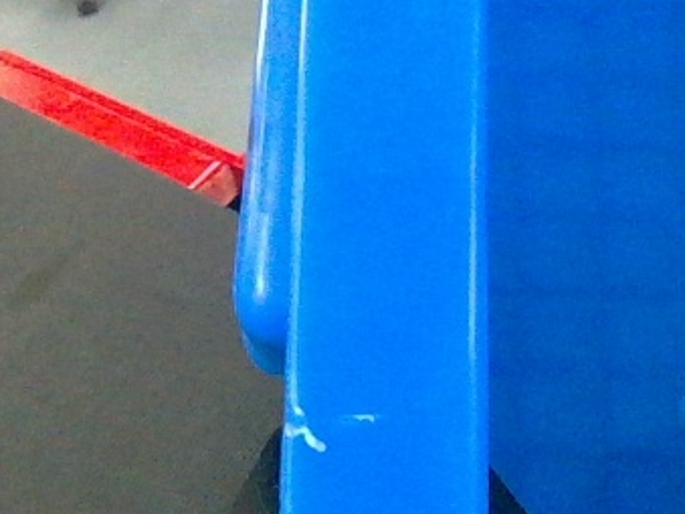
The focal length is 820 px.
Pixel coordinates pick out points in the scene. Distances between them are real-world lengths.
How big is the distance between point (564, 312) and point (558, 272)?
11mm

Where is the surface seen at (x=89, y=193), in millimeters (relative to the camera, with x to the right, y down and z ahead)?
(-156, -39, 496)

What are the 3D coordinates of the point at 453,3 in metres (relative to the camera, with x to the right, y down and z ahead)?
(0.009, -0.021, 0.070)

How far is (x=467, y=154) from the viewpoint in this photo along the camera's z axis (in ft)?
0.221

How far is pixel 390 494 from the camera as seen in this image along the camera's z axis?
62mm

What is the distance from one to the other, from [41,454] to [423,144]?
1.181 ft

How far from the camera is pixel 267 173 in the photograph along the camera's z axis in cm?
7.8

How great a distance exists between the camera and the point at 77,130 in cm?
54.4

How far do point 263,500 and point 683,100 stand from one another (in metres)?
0.187

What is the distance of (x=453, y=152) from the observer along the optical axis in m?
0.067

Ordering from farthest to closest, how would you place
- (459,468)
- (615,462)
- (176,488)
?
(176,488)
(615,462)
(459,468)

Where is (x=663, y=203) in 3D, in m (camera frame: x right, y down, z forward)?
(0.084, -0.014, 0.221)

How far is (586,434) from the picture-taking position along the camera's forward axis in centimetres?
20.8

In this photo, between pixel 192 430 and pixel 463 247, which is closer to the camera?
pixel 463 247

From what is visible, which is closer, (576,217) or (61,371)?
(576,217)

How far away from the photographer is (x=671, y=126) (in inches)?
8.90

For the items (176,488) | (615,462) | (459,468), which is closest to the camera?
(459,468)

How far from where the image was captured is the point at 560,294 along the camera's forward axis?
217mm

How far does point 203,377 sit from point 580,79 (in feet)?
0.782

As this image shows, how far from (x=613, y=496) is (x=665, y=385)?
1.22 inches

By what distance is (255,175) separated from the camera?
0.263 ft

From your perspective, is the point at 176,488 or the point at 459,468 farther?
the point at 176,488

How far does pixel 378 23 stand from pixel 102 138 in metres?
0.502
